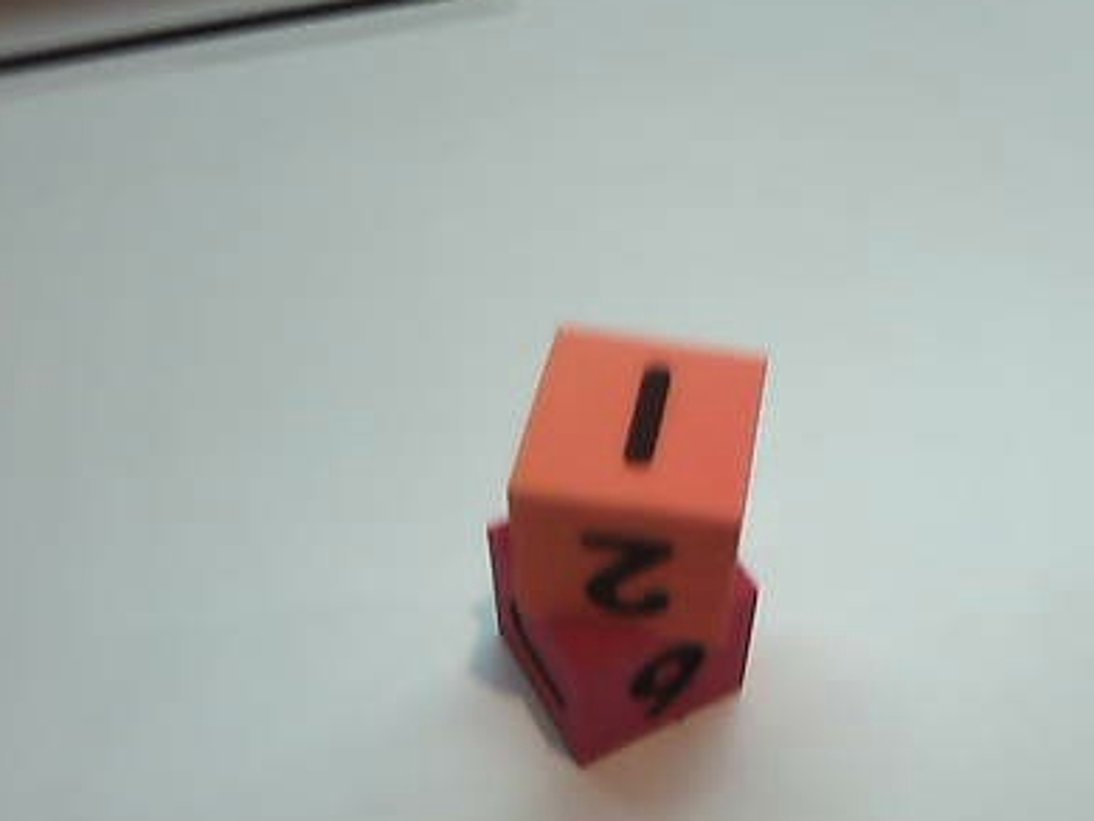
* **the orange block at (x=628, y=479) est. width (meters):** 0.049
* **the orange block at (x=628, y=479)–the red block at (x=611, y=681) distance (meters):** 0.064
* **the orange block at (x=628, y=479) distance from lens (meters):** 0.271
